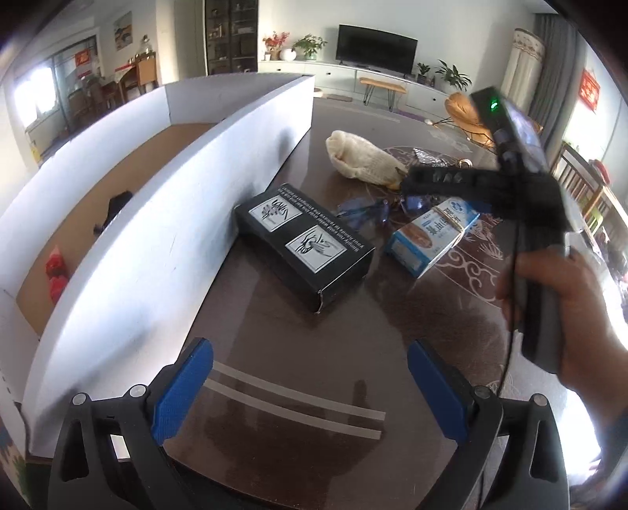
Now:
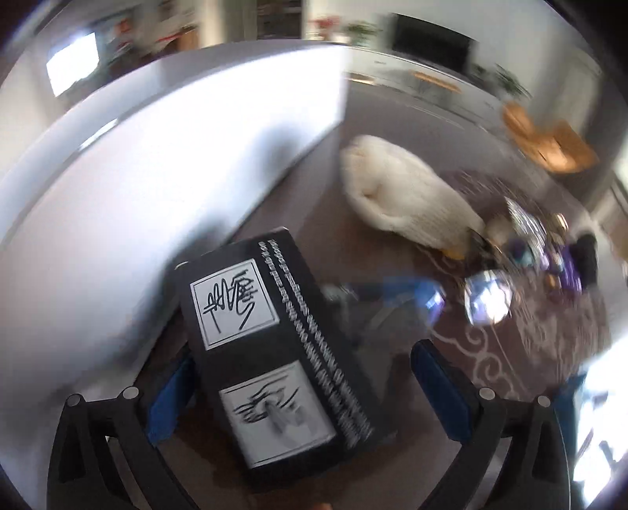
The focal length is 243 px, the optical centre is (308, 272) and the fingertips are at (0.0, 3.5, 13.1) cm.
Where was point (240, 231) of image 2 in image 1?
[266, 190]
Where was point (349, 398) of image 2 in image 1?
[346, 234]
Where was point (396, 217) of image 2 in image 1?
[356, 168]
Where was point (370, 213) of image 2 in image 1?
[343, 167]
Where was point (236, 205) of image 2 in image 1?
[266, 175]
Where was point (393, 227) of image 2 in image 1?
[355, 174]
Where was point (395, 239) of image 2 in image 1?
[358, 184]
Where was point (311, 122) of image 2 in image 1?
[297, 129]
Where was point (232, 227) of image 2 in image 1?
[263, 188]
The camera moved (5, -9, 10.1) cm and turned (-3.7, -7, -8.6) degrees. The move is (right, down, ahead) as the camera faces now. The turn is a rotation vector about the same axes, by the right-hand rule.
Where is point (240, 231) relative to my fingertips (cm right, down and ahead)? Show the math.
Match in image 1: (266, 190)
Lens distortion: small
Corrected for the turn = (266, 190) rotated by (3.7, 7, 8.6) degrees = (309, 170)
Shift in x = 309 - 240 = 69 px
Pixels from centre = 309 - 308 = 1 px
Depth = (focal length × move right - pixels from centre × move ahead) / shift = (243 × 5 - 1 × 10.1) / 69 = (1215 - 10.1) / 69 = 1204.9 / 69 = 17.5 cm
Right of the camera ≈ -5.1 cm
Down from the camera ≈ -3.1 cm
Offset = (right, down, depth) - fingertips = (-5.1, -3.1, 17.5) - (0.0, 3.5, 13.1) = (-5.1, -6.6, 4.4) cm
If I closed now, would that point be between the fingertips? no
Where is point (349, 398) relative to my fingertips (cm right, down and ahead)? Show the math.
Match in image 1: (346, 234)
Lens distortion: too large to triangulate
Depth ≈ 8.1 cm
Right of the camera ≈ 1.5 cm
Down from the camera ≈ 4.7 cm
Offset = (right, down, depth) - fingertips = (1.5, 4.7, 8.1) - (0.0, 3.5, 13.1) = (1.5, 1.2, -5.0) cm
If I closed now, would that point be between the fingertips? no
